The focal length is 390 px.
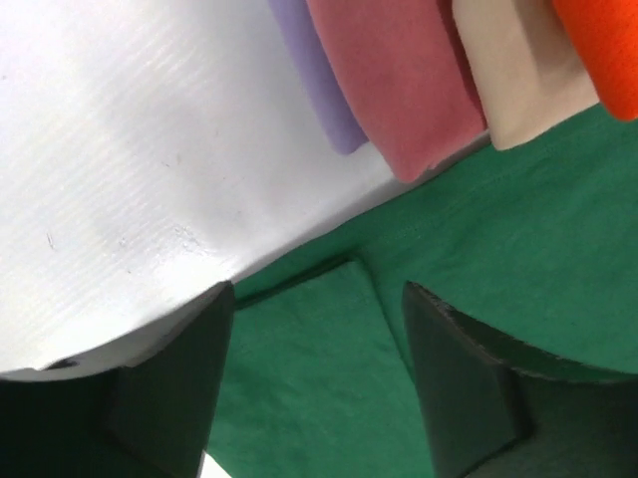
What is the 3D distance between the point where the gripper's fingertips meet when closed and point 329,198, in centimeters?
4.8

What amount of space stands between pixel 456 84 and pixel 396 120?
0.02m

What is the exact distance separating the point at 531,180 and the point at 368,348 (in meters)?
0.11

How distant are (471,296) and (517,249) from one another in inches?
1.29

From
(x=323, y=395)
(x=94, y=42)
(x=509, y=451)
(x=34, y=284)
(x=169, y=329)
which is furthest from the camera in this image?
(x=323, y=395)

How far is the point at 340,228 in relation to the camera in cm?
18.1

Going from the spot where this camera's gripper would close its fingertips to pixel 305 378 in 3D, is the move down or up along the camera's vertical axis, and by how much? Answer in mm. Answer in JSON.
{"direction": "down", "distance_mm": 52}

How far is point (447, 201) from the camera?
18.0 cm

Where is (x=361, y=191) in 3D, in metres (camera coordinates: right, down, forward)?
(0.019, -0.026, 0.177)

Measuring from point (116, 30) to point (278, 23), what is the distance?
61 mm

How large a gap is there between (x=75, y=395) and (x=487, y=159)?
0.17 meters

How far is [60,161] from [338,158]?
115 mm

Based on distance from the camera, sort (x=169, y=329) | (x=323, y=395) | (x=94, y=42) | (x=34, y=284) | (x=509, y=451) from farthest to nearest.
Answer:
(x=323, y=395)
(x=34, y=284)
(x=94, y=42)
(x=169, y=329)
(x=509, y=451)

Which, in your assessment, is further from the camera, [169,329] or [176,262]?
[176,262]

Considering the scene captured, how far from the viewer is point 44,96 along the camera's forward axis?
5.89 inches

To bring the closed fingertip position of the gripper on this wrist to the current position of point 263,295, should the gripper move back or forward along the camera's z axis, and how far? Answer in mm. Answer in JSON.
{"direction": "forward", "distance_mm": 39}

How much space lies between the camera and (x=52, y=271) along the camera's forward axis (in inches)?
6.88

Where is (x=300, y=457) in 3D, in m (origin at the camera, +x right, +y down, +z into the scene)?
(-0.011, 0.122, 0.228)

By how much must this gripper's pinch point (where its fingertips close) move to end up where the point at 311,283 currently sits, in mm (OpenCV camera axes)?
(-2, -1, 39)

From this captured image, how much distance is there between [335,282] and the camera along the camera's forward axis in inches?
7.46

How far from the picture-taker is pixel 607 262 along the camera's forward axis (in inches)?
7.92

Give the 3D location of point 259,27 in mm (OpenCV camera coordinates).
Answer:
(-23, -85, 149)

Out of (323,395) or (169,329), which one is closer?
(169,329)

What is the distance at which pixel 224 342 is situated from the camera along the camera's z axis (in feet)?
0.44

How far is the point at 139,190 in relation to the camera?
0.17 metres

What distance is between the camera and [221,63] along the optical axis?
0.15 m

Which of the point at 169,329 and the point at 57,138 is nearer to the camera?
the point at 169,329
